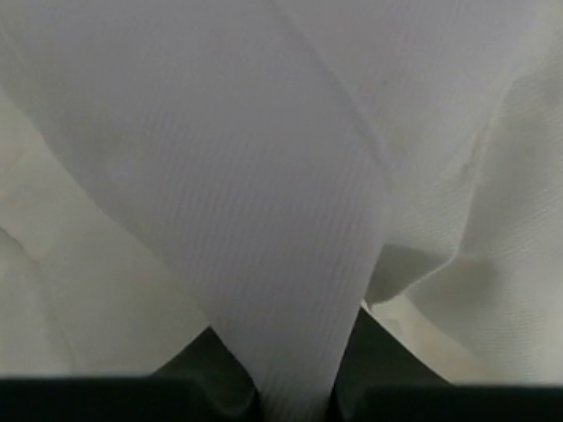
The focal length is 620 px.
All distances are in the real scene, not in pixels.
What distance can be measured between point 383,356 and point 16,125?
0.504ft

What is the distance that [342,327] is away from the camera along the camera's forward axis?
0.092m

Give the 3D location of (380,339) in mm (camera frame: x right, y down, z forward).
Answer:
(15, 19, 91)

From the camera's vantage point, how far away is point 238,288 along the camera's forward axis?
0.304ft

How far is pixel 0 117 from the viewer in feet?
0.632

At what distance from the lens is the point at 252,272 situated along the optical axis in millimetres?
93

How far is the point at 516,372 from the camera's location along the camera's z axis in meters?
0.196

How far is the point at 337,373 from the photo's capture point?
7.8 cm

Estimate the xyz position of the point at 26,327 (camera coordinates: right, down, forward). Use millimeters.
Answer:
(-84, 38, 208)

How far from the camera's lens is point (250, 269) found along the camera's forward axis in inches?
3.65

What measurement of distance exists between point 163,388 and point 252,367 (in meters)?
0.046

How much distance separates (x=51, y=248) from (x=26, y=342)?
1.29 inches

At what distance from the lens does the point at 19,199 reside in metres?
0.203
